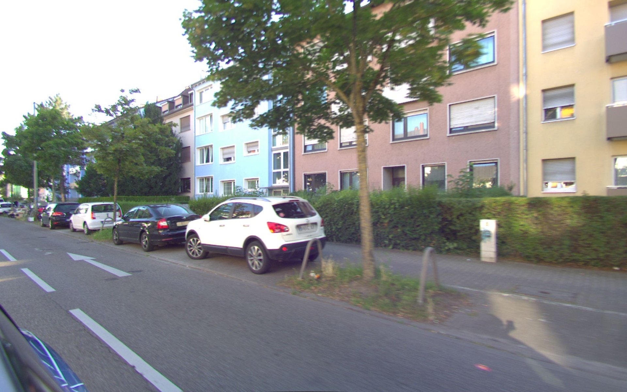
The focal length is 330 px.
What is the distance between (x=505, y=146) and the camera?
14.0 m

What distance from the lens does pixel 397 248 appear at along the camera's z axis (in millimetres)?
9399

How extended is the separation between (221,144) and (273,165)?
6412 mm

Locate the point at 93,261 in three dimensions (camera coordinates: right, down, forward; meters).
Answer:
(-5.82, 1.76, 8.81)

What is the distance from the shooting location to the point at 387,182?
18.2 meters

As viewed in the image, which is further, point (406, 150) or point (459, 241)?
point (406, 150)

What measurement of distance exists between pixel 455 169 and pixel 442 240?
7912mm

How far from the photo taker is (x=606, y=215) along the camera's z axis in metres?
6.40

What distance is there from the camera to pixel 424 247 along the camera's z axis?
29.2 ft

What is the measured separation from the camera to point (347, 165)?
19.5 m

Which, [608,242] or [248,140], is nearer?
[608,242]

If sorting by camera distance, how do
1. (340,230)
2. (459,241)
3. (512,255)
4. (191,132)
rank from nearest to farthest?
(512,255) → (459,241) → (340,230) → (191,132)

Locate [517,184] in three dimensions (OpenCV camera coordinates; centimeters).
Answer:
(879, -44, 1373)

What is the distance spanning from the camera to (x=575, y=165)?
12.5m

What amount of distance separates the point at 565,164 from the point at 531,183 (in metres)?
1.32

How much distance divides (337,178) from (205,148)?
15318 millimetres

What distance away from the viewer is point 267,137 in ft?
79.0

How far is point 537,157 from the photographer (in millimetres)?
13190

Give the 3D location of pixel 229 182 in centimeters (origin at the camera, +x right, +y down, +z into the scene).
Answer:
(-662, -100, 2717)

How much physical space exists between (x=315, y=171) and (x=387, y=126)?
18.2 feet

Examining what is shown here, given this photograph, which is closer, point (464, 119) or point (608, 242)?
point (608, 242)

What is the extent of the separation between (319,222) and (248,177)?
1893 cm

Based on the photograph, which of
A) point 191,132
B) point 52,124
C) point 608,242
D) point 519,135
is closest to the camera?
point 608,242
